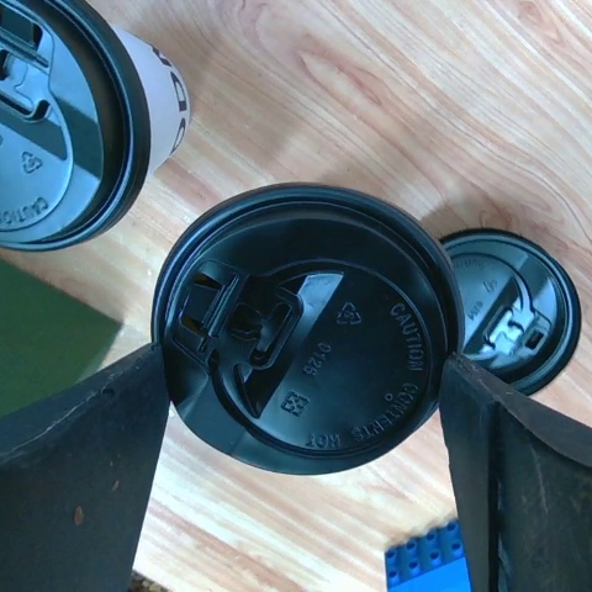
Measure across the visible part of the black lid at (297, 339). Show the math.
Physical size ≈ 8.2 cm
Opposite edges: (251, 462), (354, 192)
Size in the image = √((354 − 251)² + (462 − 192)²) = 289 px
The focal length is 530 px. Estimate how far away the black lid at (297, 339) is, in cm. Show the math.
Distance = focal length × physical size ÷ size in the image = 530 × 8.2 ÷ 289 = 15.0 cm
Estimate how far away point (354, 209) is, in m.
0.143
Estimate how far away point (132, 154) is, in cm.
17.2
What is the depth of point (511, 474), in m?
0.087
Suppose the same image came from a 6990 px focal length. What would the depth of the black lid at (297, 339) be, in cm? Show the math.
Distance = focal length × physical size ÷ size in the image = 6990 × 8.2 ÷ 289 = 198.3 cm
